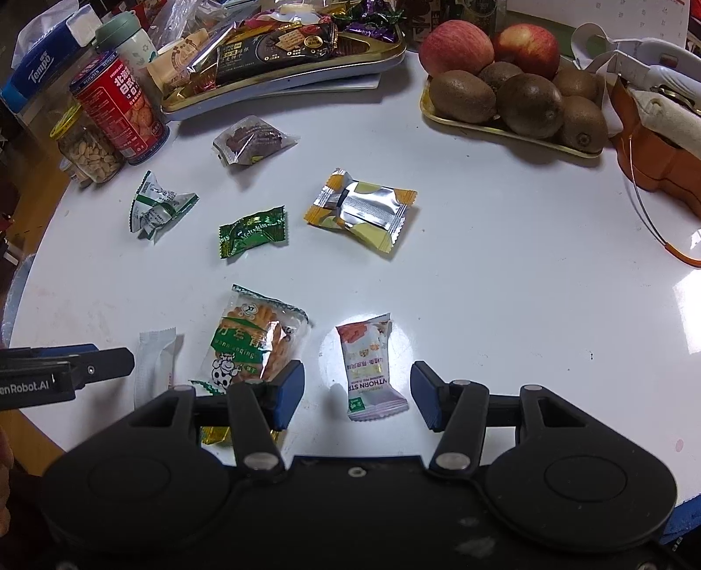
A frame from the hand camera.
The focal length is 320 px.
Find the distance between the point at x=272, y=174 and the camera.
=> 11.4 in.
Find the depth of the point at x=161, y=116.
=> 13.7 in.
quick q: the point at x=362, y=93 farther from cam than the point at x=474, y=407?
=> Yep.
